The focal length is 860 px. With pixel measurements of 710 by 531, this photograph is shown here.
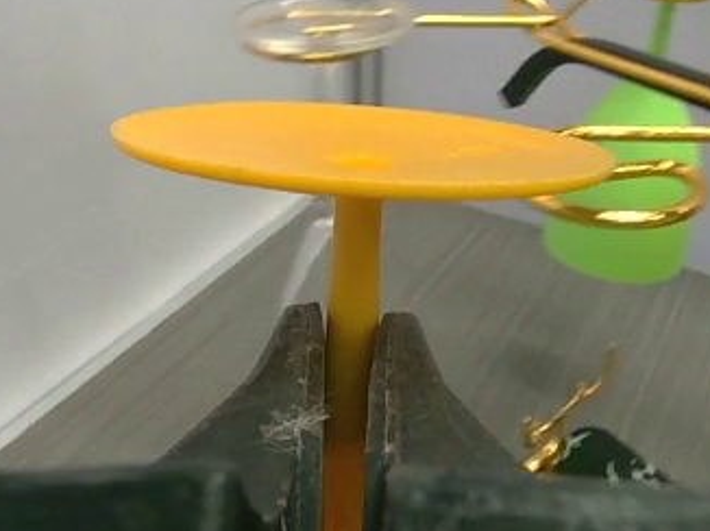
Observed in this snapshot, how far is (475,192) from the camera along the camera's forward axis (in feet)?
0.337

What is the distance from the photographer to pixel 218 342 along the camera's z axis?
613 millimetres

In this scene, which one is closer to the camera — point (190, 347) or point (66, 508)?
point (66, 508)

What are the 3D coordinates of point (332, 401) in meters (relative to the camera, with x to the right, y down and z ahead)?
(-0.003, 0.016, 0.101)

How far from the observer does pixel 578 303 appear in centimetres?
65.1

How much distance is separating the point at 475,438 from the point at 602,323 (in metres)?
0.569

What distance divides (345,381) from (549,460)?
40.1 cm

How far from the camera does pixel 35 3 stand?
48.9cm

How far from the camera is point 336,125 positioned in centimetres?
14.3

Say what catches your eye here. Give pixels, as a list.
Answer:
- green glass [630, 229]

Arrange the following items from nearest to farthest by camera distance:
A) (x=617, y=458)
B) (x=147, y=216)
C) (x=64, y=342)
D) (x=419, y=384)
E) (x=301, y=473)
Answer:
(x=301, y=473)
(x=419, y=384)
(x=617, y=458)
(x=64, y=342)
(x=147, y=216)

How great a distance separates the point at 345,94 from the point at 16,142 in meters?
0.387

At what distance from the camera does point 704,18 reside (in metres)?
0.650

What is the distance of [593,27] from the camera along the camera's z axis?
0.698m

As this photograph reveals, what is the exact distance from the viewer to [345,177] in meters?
0.102

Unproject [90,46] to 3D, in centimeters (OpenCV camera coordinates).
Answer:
(-16.7, -13.9, 53.4)

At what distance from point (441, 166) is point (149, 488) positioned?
85 millimetres

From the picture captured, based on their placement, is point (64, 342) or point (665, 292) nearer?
point (64, 342)
